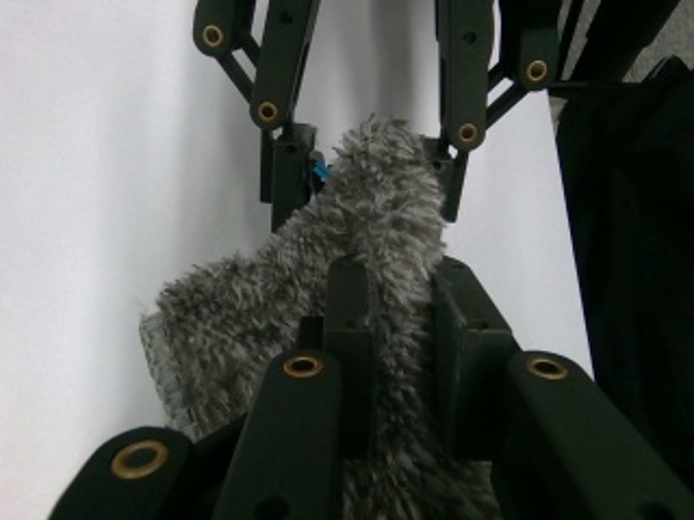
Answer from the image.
more remote of pixel (163, 111) and the grey fuzzy cloth located at (371, 250): pixel (163, 111)
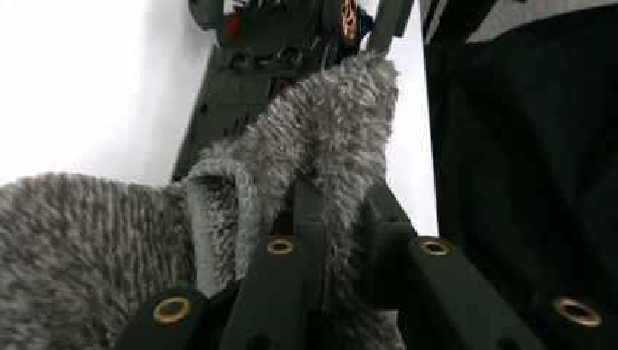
more remote of the black toy car located at (255, 66) and the cloth located at (321, 137): black toy car
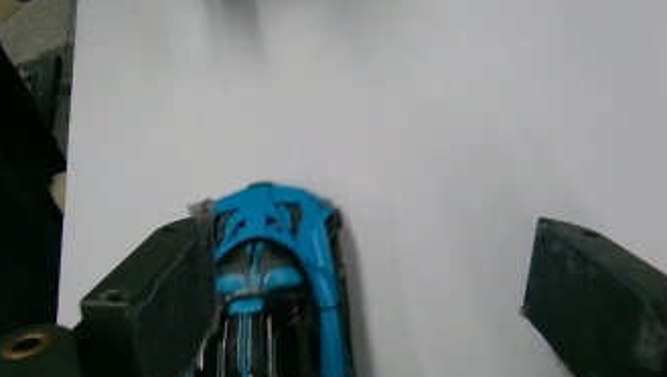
more remote of pixel (588, 61) and the car located at (274, 321): pixel (588, 61)
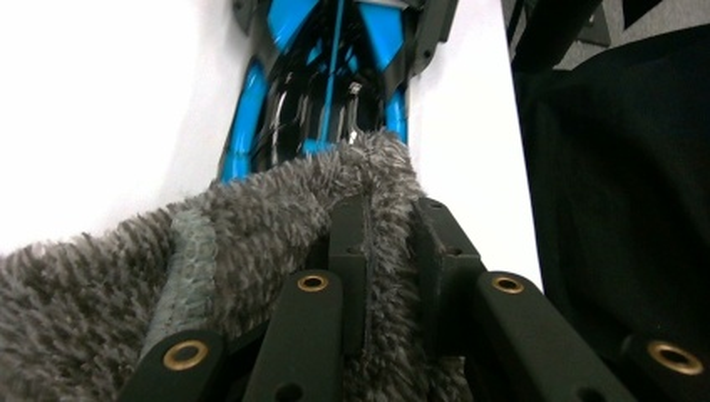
more remote of pixel (345, 86) and the grey fluffy cloth located at (168, 277): pixel (345, 86)
